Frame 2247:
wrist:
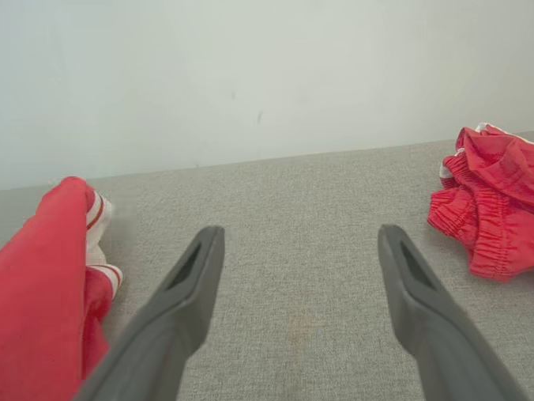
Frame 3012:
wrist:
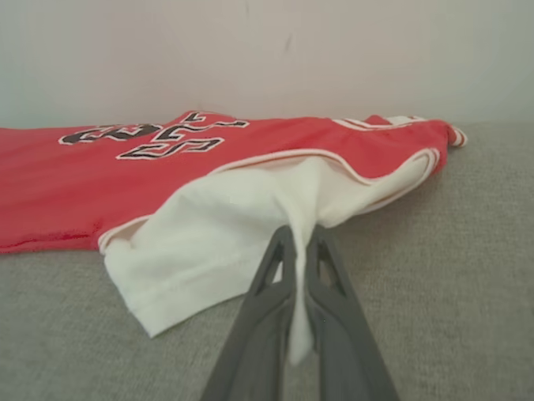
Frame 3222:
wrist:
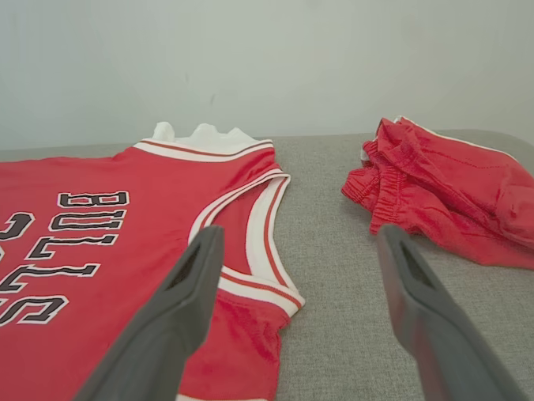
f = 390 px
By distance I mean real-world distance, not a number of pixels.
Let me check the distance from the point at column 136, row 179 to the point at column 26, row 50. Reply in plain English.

The 3D distance between the point at column 136, row 179 and the point at column 26, row 50 comes to 0.36 metres.

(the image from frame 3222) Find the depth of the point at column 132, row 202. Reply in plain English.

The distance from the camera to the point at column 132, row 202 is 0.35 metres.

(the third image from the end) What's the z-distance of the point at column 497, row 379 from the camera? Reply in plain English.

The point at column 497, row 379 lies at roughly 0.06 metres from the camera.

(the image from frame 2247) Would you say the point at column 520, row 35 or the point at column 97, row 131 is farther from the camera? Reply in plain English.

Of the pair the point at column 520, row 35 and the point at column 97, row 131, the one farther out is the point at column 97, row 131.

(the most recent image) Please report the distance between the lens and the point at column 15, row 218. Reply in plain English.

The range from the camera to the point at column 15, row 218 is 0.34 metres.

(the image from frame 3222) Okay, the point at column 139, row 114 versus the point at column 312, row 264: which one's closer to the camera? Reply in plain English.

Of the point at column 139, row 114 and the point at column 312, row 264, nearest the camera position is the point at column 312, row 264.

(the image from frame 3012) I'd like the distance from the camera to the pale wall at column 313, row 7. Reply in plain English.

Measured from the camera, the pale wall at column 313, row 7 is 0.32 metres away.

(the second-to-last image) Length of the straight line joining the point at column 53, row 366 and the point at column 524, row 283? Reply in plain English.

The Euclidean distance from the point at column 53, row 366 to the point at column 524, row 283 measures 0.21 metres.

